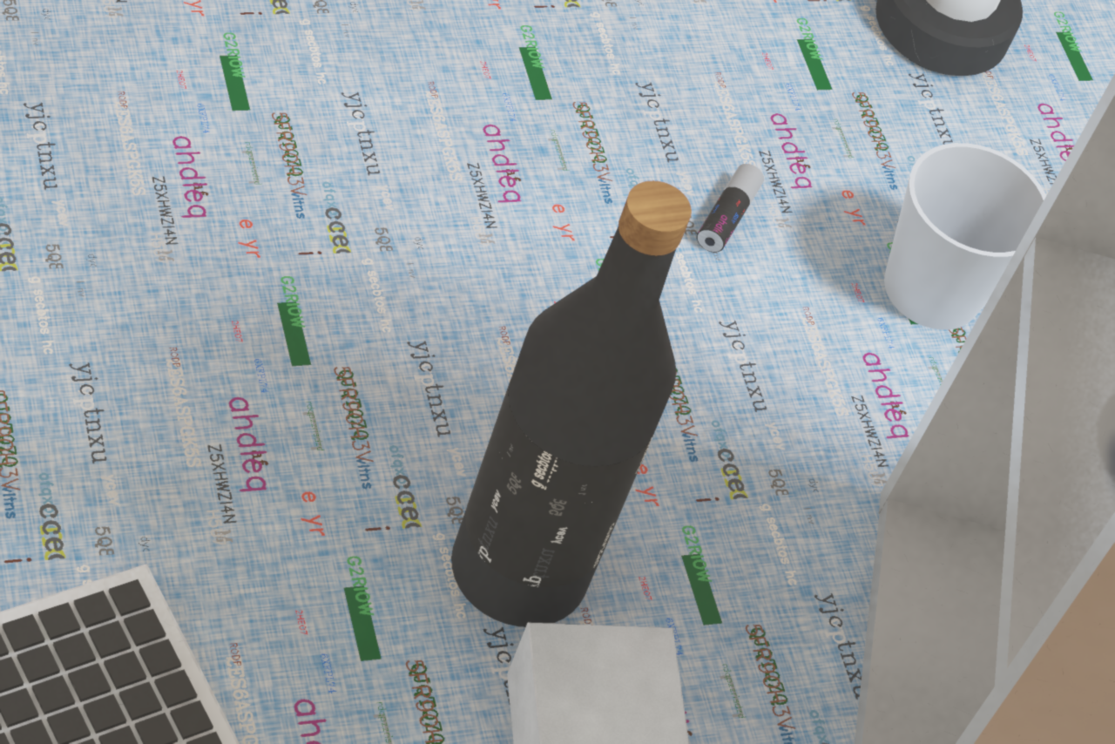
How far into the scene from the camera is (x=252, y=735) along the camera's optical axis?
131.8 cm

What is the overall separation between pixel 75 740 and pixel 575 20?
621 millimetres

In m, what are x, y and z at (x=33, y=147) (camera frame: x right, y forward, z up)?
(-0.303, 1.517, 0.130)

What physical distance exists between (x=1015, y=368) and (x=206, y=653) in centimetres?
44.6

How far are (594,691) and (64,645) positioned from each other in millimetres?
265

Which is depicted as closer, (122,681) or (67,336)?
(122,681)

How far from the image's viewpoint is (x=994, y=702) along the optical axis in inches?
44.93

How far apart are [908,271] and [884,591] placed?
0.218 meters

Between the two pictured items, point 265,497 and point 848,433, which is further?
point 848,433

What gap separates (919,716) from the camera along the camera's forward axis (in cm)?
139.5

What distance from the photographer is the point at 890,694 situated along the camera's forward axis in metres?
1.399

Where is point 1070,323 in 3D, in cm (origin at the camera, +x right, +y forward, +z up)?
(24.8, 127.0, 2.3)

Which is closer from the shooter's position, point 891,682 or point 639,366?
point 639,366

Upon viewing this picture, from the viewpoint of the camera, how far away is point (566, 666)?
1.321 m

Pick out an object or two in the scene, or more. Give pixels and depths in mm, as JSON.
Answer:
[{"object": "cup", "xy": [969, 213], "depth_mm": 1596}, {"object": "bottle", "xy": [574, 426], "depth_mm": 1254}]

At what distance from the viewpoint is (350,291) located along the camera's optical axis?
1.505 meters

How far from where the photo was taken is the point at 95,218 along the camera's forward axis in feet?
4.907

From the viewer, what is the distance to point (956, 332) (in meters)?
1.589
